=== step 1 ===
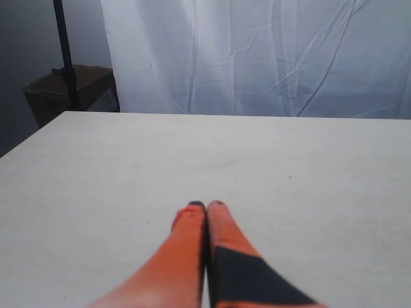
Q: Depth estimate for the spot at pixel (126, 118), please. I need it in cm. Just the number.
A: 70.9
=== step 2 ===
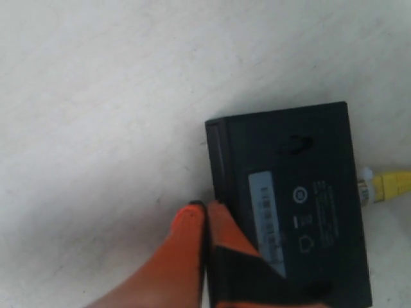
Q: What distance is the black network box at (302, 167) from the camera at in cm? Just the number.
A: 11.1
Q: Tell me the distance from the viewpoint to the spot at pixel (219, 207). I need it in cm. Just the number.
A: 10.9
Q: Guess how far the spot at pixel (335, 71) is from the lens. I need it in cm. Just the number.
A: 15.1
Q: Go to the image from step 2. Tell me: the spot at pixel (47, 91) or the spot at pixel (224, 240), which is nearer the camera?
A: spot at pixel (224, 240)
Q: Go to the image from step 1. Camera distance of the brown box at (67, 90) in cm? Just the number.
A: 86.5
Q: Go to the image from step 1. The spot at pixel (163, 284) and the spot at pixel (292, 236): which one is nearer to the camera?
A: spot at pixel (163, 284)
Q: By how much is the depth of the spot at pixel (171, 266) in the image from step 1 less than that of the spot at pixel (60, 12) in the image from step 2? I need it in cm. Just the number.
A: 4.2
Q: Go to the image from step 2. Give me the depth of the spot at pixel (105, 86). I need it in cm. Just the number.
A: 12.0
